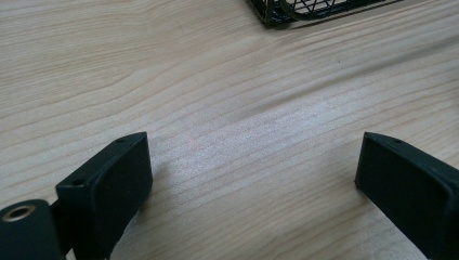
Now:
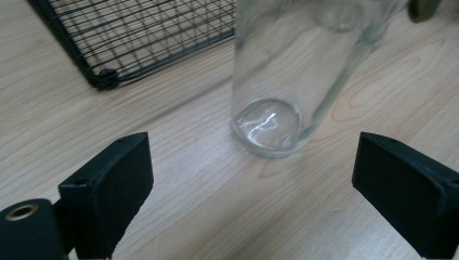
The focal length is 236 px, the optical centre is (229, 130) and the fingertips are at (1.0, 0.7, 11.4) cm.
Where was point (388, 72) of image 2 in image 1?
out of view
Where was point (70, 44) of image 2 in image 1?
out of view
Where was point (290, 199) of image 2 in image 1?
out of view
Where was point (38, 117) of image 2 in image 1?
[194, 48]
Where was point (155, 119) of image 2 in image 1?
[347, 79]
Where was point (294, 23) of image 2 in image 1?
out of view
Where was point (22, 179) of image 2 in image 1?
[181, 121]
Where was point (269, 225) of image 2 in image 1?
out of view
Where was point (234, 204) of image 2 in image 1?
out of view
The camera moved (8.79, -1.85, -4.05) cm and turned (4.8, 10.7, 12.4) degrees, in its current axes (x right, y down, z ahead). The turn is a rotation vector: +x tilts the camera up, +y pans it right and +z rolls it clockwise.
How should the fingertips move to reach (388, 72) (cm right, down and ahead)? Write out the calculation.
In image 1: out of view, so can't triangulate
Depth by eye ≈ 21.4 cm
Right of the camera = (x - centre x) * depth / focal length = (388 - 229) * 21.4 / 236 = 14.4 cm
Down from the camera = (y - centre y) * depth / focal length = (72 - 130) * 21.4 / 236 = -5.3 cm
Offset = (right, down, depth) - fingertips = (14.4, -5.3, 21.4) - (1.0, 0.7, 11.4) = (13.4, -6.0, 10.0) cm
Would the fingertips close on that exact spot? no
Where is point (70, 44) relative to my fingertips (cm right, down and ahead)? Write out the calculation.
In image 1: out of view, so can't triangulate
Depth by eye ≈ 14.2 cm
Right of the camera = (x - centre x) * depth / focal length = (70 - 229) * 14.2 / 236 = -9.6 cm
Down from the camera = (y - centre y) * depth / focal length = (44 - 130) * 14.2 / 236 = -5.2 cm
Offset = (right, down, depth) - fingertips = (-9.6, -5.2, 14.2) - (1.0, 0.7, 11.4) = (-10.6, -5.9, 2.8) cm
Would the fingertips close on that exact spot? no
